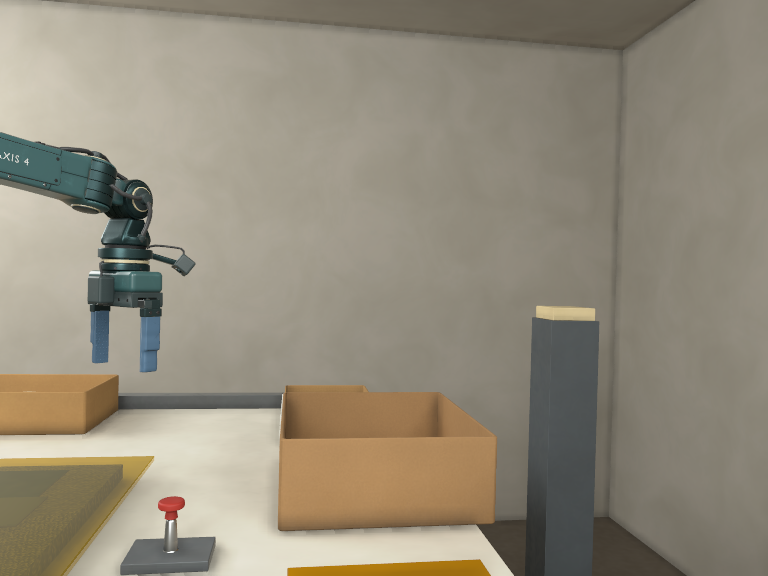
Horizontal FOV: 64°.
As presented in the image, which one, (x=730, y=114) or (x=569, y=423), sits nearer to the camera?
(x=569, y=423)

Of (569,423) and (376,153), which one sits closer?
(569,423)

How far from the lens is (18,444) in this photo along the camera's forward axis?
1748mm

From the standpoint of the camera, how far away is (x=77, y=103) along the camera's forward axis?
2.997 m

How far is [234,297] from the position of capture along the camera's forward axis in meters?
3.122

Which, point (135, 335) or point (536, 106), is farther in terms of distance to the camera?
point (536, 106)

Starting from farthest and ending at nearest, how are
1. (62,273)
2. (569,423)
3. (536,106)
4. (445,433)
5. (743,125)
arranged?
(536,106)
(62,273)
(743,125)
(569,423)
(445,433)

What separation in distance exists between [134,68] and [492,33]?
1.827 metres

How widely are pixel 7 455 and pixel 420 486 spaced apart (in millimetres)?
1155

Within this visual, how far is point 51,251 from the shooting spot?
299.0 cm

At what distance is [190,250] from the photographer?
121.51 inches

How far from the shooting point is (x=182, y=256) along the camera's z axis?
89.2 centimetres

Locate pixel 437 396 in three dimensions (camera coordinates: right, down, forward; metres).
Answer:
(0.151, 0.306, 1.737)

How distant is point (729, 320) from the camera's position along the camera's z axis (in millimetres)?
2531

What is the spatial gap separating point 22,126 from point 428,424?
8.265 ft

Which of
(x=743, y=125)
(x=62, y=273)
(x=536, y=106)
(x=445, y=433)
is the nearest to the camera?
(x=445, y=433)

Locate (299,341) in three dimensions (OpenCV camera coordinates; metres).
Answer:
(-0.436, 0.276, 3.174)

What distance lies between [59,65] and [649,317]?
3161 mm

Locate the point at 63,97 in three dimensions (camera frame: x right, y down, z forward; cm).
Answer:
(-155.7, -92.5, 298.7)

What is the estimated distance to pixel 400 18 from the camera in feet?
10.065

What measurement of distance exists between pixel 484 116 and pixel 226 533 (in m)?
2.672

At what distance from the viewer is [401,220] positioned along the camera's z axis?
324.2cm

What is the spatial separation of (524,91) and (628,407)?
1.784 meters
